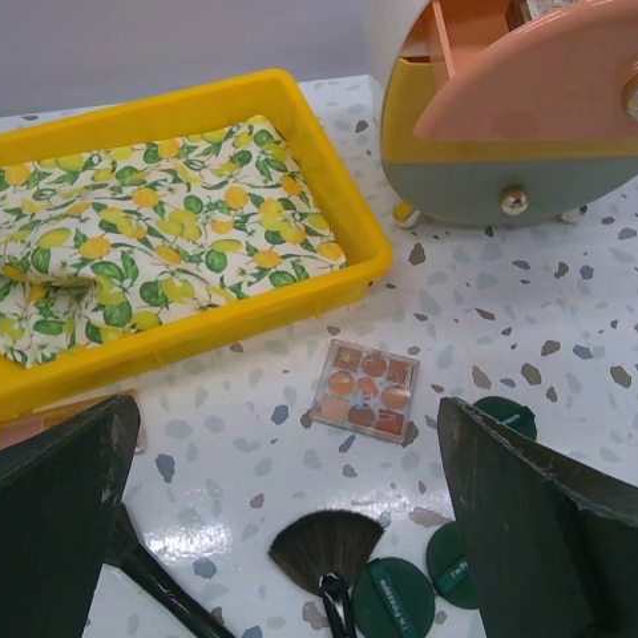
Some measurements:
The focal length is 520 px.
Q: The leaf-patterned cloth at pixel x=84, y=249, left of the hand or right of it?
A: Left.
Q: Check whether the thin brush at pixel x=323, y=550 sits less than 500mm away from the jaw tips.
A: Yep.
Q: Say whether the arm needs to shift left or right to align with the small square palette at pixel x=364, y=395.
A: Right.
